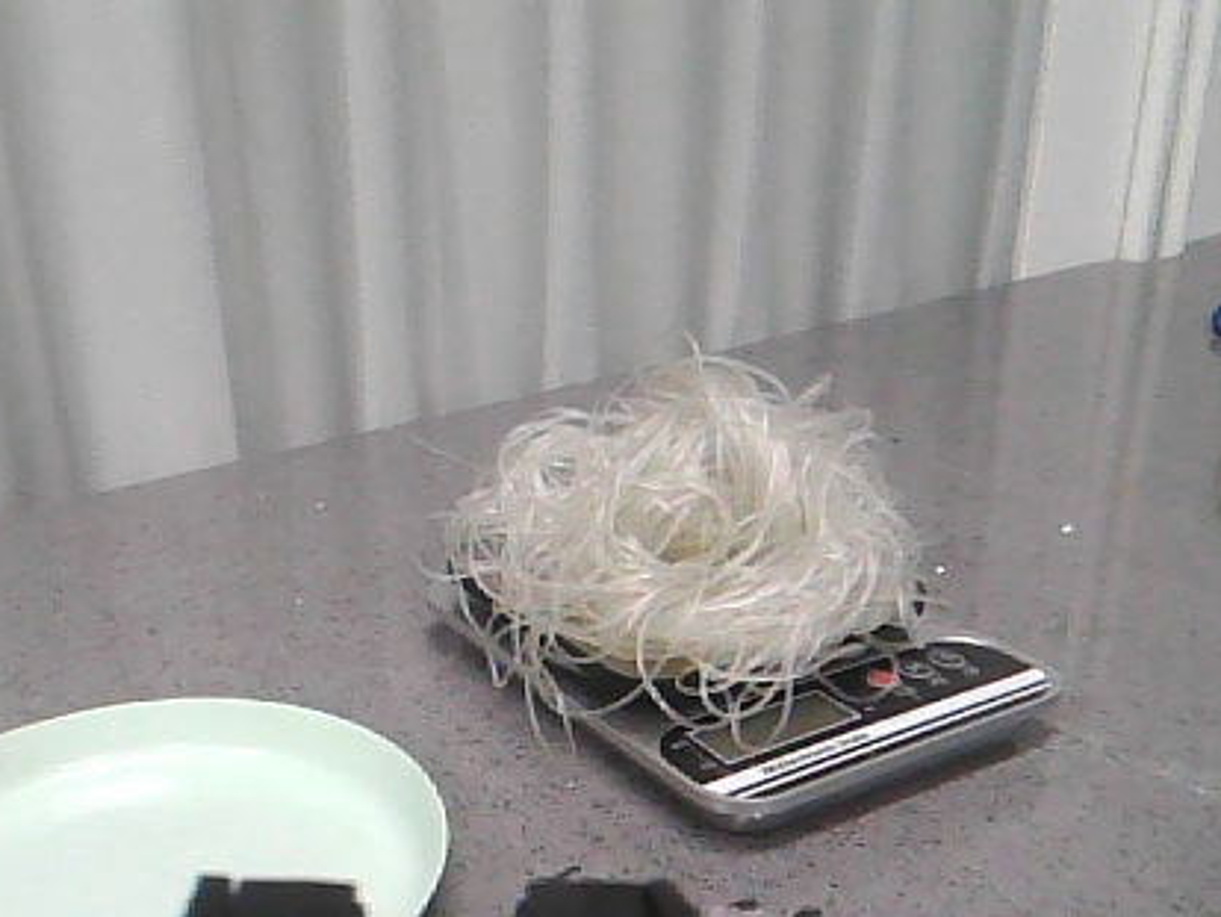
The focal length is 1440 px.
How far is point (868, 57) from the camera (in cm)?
96.7
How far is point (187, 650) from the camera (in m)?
0.60
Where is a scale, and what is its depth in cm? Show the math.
Pixel: (906, 706)
Endpoints: (618, 752), (1048, 704)
Span in pixels = √((1048 - 618)² + (752 - 704)²) = 433 px
Physical span ≈ 14.4 cm
Distance from the camera = focal length × physical span / span in pixels = 1440 × 14.4 / 433 = 47.9 cm
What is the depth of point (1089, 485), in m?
0.71
